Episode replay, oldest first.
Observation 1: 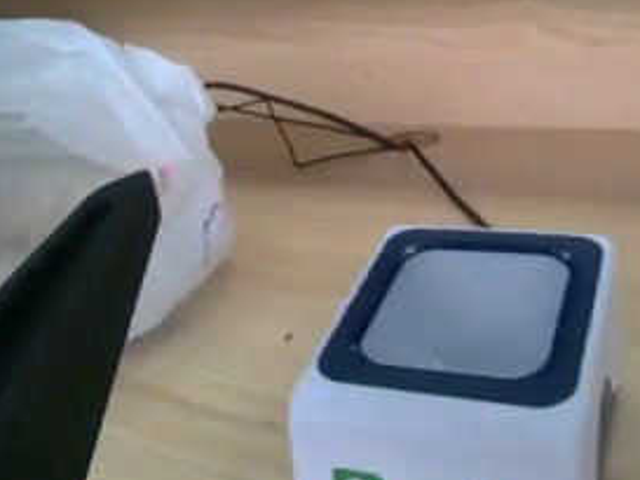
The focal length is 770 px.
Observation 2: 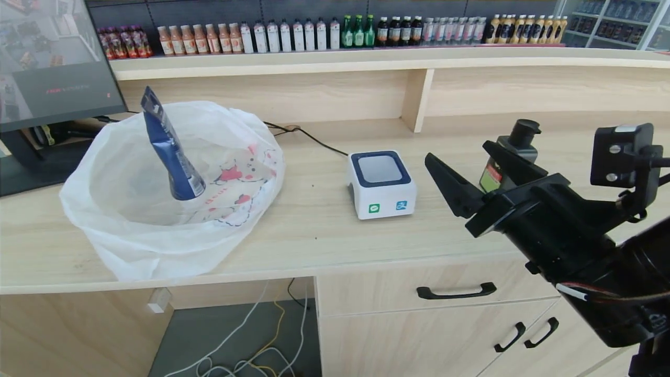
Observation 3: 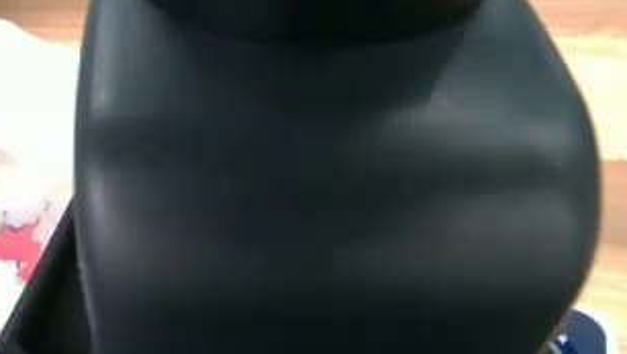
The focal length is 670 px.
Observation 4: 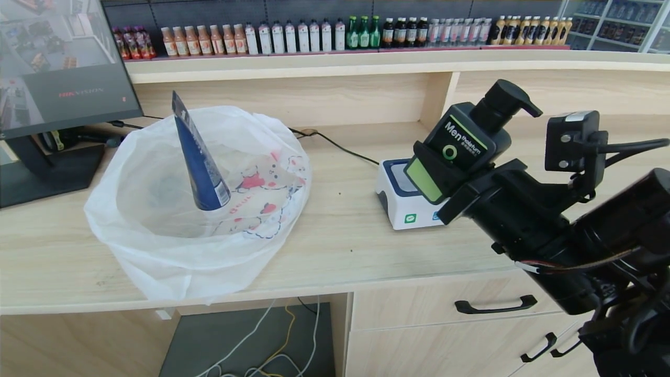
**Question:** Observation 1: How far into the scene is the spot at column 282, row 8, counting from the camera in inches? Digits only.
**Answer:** 25.1

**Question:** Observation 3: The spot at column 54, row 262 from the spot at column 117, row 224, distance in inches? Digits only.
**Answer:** 2.0

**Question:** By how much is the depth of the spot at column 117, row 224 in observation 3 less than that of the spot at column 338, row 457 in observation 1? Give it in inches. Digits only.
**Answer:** 7.9

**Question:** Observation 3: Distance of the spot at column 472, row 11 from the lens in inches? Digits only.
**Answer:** 2.2

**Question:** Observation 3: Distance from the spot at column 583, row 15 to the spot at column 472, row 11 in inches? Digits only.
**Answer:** 18.0

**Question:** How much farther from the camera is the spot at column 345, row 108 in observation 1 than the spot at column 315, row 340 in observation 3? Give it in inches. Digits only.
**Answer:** 23.9

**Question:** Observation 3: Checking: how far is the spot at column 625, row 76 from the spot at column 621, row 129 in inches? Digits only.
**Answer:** 1.5

